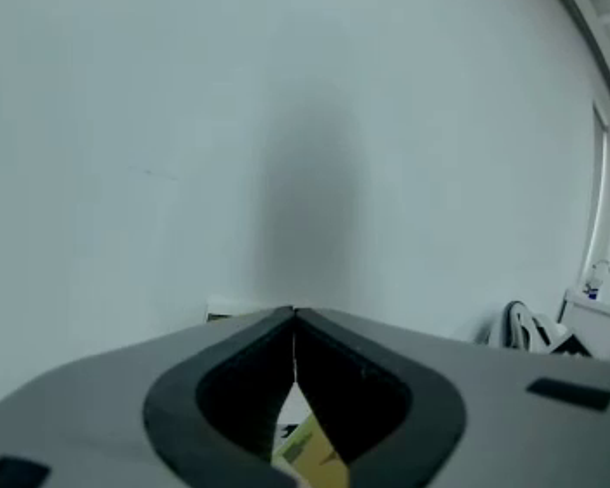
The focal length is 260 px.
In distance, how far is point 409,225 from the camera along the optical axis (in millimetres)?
619

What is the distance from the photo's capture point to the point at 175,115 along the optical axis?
0.37 m

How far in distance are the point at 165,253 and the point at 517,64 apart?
1333mm

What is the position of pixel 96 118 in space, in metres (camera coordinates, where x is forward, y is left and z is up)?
(0.325, 0.350, 0.190)

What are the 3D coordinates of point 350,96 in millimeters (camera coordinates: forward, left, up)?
(483, -101, 306)

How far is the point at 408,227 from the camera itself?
24.38 inches

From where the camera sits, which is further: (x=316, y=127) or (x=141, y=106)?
(x=316, y=127)

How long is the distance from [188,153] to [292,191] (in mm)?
202

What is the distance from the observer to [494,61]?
65.2cm

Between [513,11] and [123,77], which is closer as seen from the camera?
[123,77]

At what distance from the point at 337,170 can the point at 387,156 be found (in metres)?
0.14

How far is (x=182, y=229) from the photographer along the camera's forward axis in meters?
0.43

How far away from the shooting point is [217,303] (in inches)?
19.06

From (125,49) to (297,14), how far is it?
1.127 ft

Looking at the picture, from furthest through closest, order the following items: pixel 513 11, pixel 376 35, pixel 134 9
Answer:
pixel 513 11
pixel 376 35
pixel 134 9

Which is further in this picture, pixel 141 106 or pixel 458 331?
pixel 458 331

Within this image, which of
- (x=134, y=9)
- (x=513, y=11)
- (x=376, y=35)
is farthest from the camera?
(x=513, y=11)

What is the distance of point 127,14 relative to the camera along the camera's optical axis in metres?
0.28

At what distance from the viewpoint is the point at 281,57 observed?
41.1cm

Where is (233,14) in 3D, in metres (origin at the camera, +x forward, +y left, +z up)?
(0.353, 0.135, 0.420)

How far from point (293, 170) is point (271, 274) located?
0.20 metres

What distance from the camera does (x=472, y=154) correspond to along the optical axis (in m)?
0.67

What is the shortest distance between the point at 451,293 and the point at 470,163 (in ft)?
1.27
